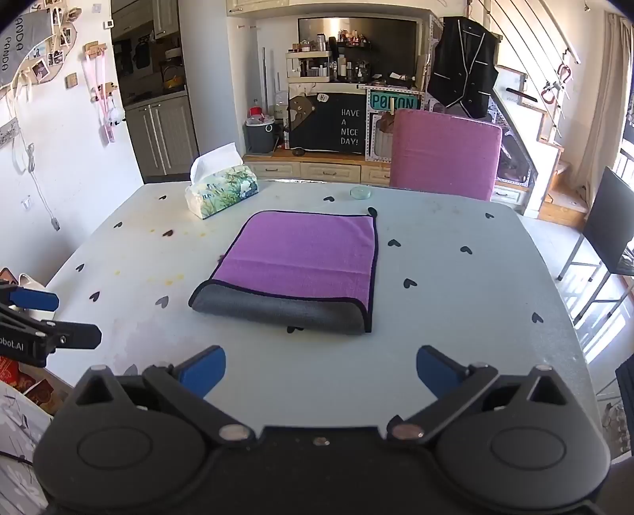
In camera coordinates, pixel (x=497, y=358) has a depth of 38.4 centimetres.
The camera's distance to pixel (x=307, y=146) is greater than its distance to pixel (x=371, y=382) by 184.8 centimetres.
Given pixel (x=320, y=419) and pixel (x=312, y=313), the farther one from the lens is pixel (x=312, y=313).
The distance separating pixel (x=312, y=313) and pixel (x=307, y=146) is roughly 209.1 centimetres.
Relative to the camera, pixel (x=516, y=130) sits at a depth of 164.1 centimetres.
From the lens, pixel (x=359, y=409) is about 34.5 centimetres away.
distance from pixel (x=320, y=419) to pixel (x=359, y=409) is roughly 5.1 centimetres
